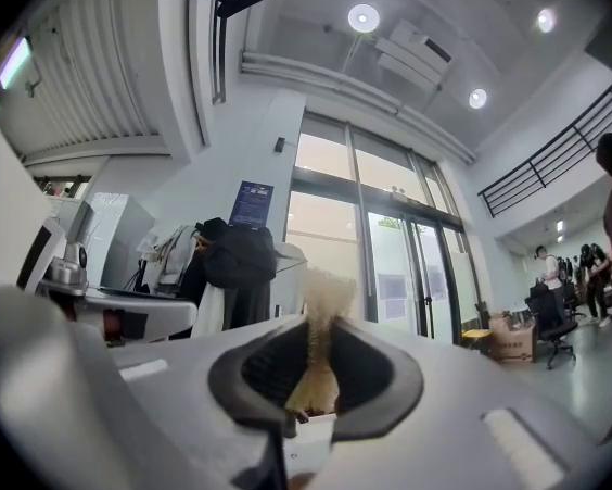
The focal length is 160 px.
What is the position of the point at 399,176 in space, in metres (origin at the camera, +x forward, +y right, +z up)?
(2.692, 1.806, 1.321)

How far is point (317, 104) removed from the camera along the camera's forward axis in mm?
2545

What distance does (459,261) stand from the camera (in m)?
2.30

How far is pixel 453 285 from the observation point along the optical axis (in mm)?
1983

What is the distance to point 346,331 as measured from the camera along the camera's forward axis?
0.09 meters

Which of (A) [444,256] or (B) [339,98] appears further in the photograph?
(B) [339,98]

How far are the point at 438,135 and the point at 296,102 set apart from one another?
358.2 cm

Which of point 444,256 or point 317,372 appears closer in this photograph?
point 317,372

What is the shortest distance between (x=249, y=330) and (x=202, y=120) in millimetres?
1927

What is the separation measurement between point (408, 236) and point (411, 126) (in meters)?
2.90

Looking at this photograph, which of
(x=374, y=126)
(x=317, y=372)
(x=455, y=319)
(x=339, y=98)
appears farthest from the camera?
(x=374, y=126)

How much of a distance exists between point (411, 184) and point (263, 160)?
111.80 inches

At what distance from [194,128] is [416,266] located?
3071 millimetres

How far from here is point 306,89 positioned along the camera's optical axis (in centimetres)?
233.0

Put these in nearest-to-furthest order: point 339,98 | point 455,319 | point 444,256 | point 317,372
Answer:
point 317,372 < point 455,319 < point 444,256 < point 339,98

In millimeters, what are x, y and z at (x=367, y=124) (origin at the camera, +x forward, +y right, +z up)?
(2824, 1275, 2587)

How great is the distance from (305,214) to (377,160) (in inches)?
78.50

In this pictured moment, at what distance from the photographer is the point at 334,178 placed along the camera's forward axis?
2.04 metres

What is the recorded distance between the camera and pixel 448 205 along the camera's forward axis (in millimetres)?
2863

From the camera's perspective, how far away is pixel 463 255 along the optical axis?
239.5cm

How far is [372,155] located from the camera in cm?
268.7

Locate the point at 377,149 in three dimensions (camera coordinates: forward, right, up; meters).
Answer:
(2.849, 1.443, 1.973)

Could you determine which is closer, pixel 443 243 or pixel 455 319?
pixel 455 319
